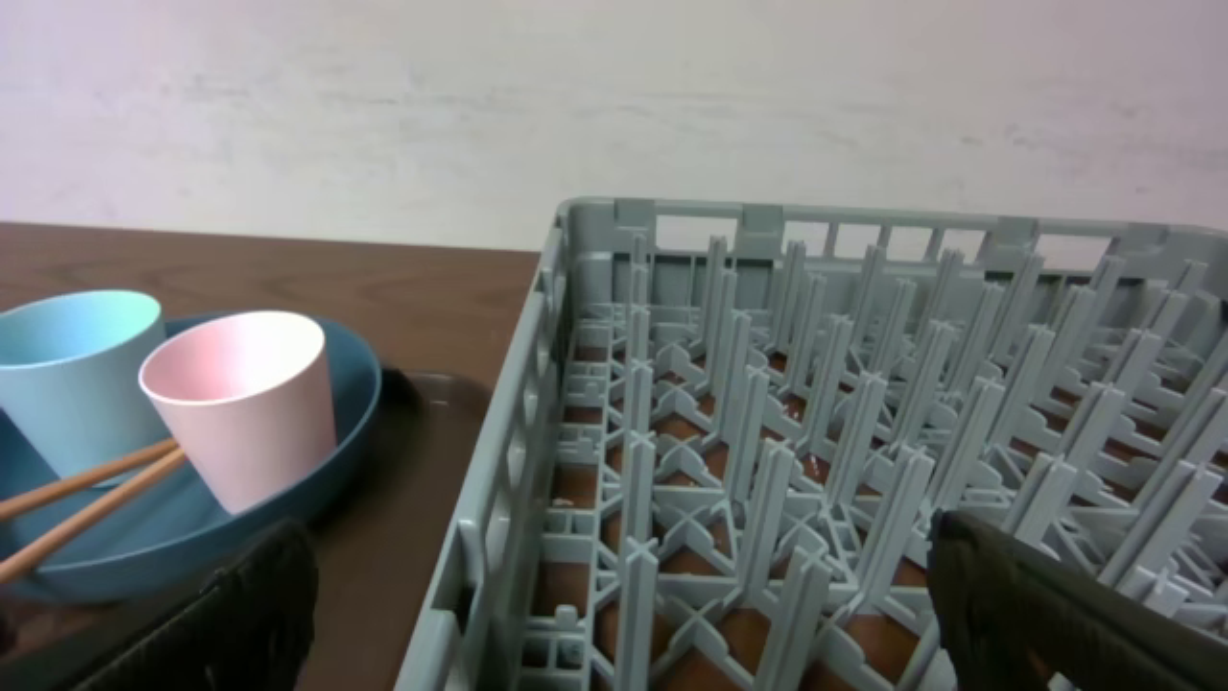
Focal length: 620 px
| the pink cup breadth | 2.9 inches |
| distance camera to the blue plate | 12.1 inches |
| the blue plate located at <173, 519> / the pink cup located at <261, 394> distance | 4.3 inches |
